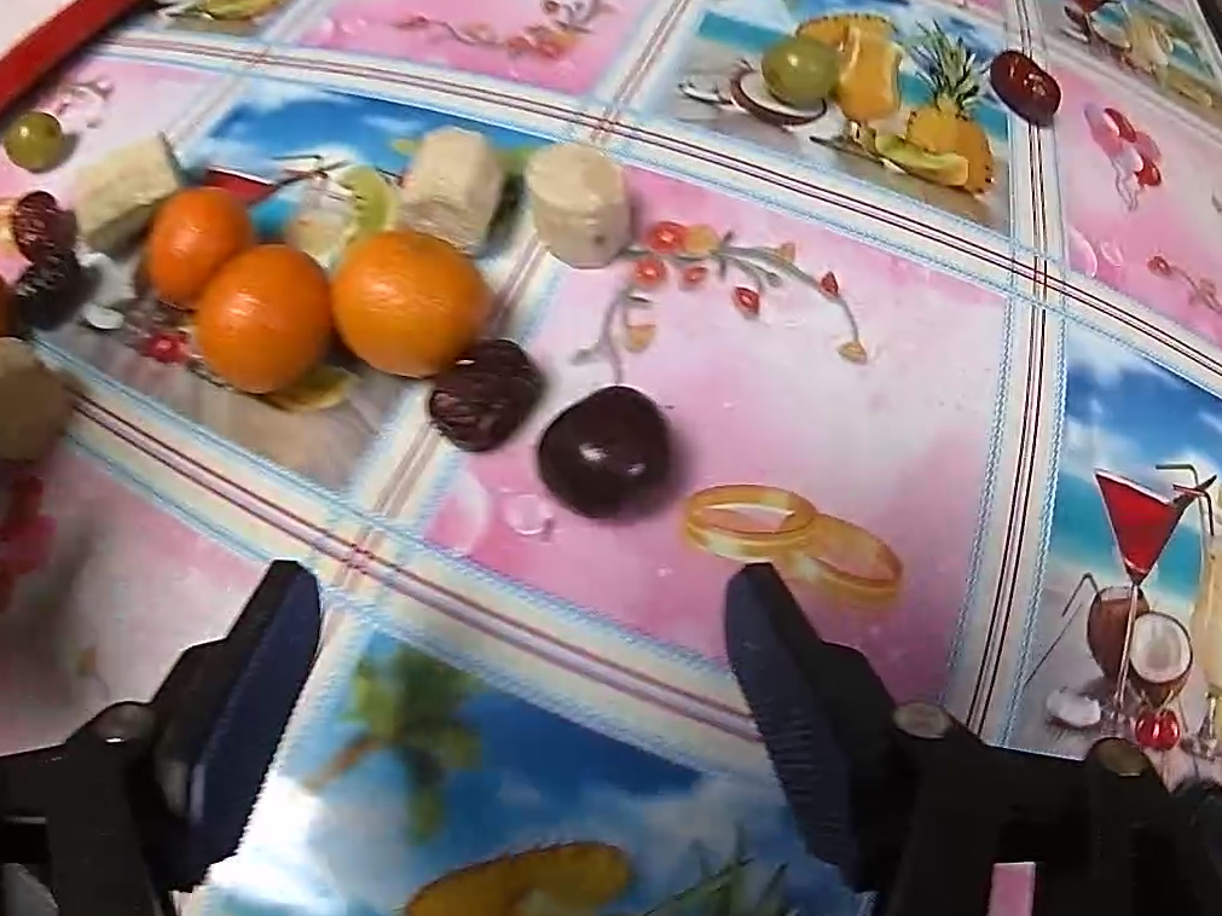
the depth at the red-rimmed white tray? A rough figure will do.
I'd estimate 0.33 m.
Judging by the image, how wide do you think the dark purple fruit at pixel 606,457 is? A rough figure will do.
Around 0.03 m, I'd say.
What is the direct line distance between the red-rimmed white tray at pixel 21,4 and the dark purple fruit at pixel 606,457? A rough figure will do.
Close to 0.44 m.
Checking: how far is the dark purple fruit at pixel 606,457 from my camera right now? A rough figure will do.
Its depth is about 0.15 m.
